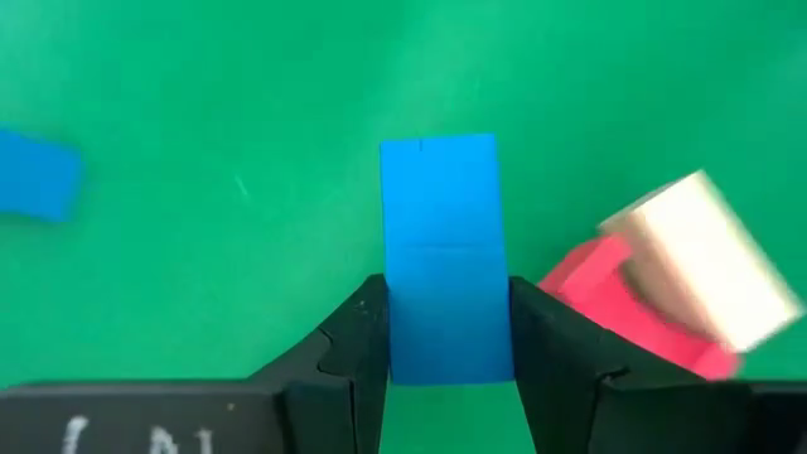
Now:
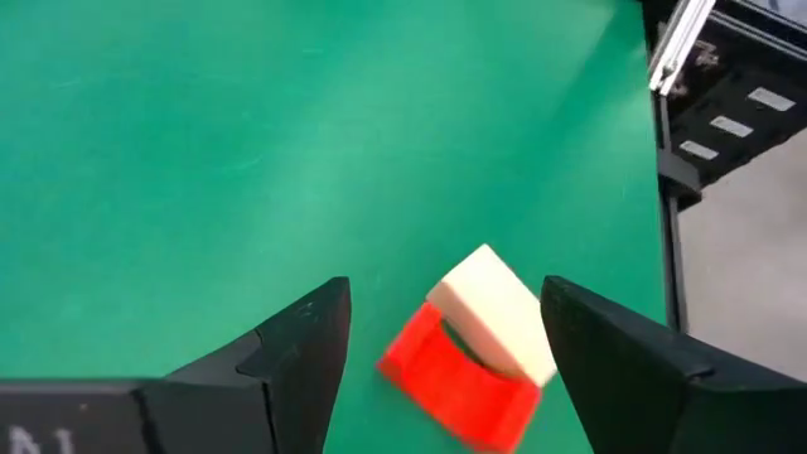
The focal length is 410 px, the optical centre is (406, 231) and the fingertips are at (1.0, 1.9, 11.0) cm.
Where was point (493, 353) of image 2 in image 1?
[682, 305]
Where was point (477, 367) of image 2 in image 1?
[656, 319]
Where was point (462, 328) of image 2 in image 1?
[647, 273]
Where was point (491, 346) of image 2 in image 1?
[682, 296]
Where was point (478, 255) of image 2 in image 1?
[686, 185]
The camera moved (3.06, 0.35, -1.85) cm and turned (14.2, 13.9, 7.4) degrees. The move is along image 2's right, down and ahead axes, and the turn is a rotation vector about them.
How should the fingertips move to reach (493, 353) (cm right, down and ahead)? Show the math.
In image 1: (682, 305)
Lens distortion: small
Corrected for the turn = (682, 305) rotated by (-14.2, -13.9, -7.4) degrees = (580, 371)
Parallax in x = 580 - 493 = 87 px
Pixels from centre = 580 - 406 = 174 px
Depth = (focal length * move right - pixels from centre * move ahead) / parallax = (410 * 3.06 - 174 * (-1.85)) / 87 = (1254.6 - (-321.9)) / 87 = 1576.5 / 87 = 18.1 cm
Right of the camera = (x - centre x) * depth / focal length = (493 - 406) * 18.1 / 410 = 3.8 cm
Down from the camera = (y - centre y) * depth / focal length = (353 - 231) * 18.1 / 410 = 5.4 cm
From the fingertips = (right, down, depth) - fingertips = (3.8, 5.4, 18.1) - (1.0, 1.9, 11.0) = (2.8, 3.5, 7.1) cm
Between the fingers? no
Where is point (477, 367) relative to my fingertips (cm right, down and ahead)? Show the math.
In image 1: (656, 319)
Lens distortion: small
Corrected for the turn = (656, 319) rotated by (-14.2, -13.9, -7.4) degrees = (562, 390)
Parallax in x = 562 - 477 = 85 px
Pixels from centre = 562 - 406 = 156 px
Depth = (focal length * move right - pixels from centre * move ahead) / parallax = (410 * 3.06 - 156 * (-1.85)) / 85 = (1254.6 - (-288.6)) / 85 = 1543.2 / 85 = 18.2 cm
Right of the camera = (x - centre x) * depth / focal length = (477 - 406) * 18.2 / 410 = 3.2 cm
Down from the camera = (y - centre y) * depth / focal length = (367 - 231) * 18.2 / 410 = 6.0 cm
From the fingertips = (right, down, depth) - fingertips = (3.2, 6.0, 18.2) - (1.0, 1.9, 11.0) = (2.2, 4.1, 7.2) cm
Between the fingers? no
